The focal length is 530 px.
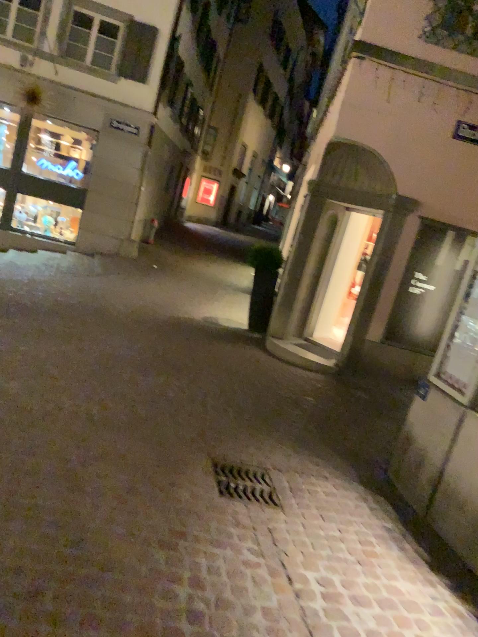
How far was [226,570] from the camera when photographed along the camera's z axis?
2260mm

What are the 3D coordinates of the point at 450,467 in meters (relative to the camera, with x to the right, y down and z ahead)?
(1.28, 0.94, 3.19)

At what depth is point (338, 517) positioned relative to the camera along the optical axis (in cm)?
305

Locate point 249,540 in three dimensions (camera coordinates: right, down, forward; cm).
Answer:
(5, 110, 256)

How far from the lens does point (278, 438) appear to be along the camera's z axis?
13.4 feet

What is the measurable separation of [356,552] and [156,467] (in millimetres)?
1174

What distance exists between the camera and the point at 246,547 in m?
2.48

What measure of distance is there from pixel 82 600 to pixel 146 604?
229 millimetres

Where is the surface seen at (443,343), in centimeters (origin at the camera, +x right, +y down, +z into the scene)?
(141, 22, 364)

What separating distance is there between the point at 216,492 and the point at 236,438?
95 cm

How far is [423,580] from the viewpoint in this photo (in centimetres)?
259

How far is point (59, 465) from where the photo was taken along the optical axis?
2771 millimetres

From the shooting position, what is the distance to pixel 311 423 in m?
4.55

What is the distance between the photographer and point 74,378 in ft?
14.0

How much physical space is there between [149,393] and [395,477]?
2.00 meters

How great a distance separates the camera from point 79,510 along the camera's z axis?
2396 mm
